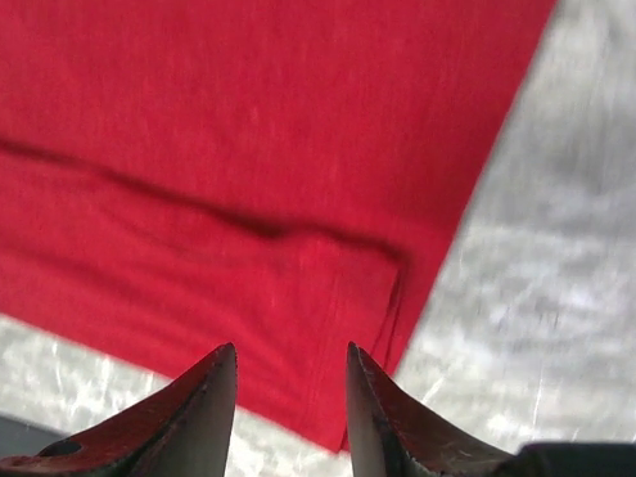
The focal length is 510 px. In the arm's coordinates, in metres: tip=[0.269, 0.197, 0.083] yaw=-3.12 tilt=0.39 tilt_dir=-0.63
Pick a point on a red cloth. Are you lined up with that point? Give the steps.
Red cloth: at (166, 174)
Spot straight below the gripper: (346, 246)
Error right in the picture ≈ -0.079 m
Error up in the picture ≈ 0.019 m
Picture right, in the arm's axes = (cos(yaw), sin(yaw)) = (cos(-3.12), sin(-3.12)) = (-1.000, -0.022)
Picture up, in the arm's axes = (-sin(yaw), cos(yaw)) = (0.022, -1.000)
Move = error right * picture right + error up * picture up = -0.079 * (-1.000, -0.022) + 0.019 * (0.022, -1.000) = (0.079, -0.017) m
Target = tip + move = (0.269, 0.197) + (0.079, -0.017) = (0.348, 0.180) m
Length of the move = sqrt(0.079^2 + (-0.017)^2) = 0.081 m
Lined up (within 0.02 m)? 0.081 >= 0.02, so no
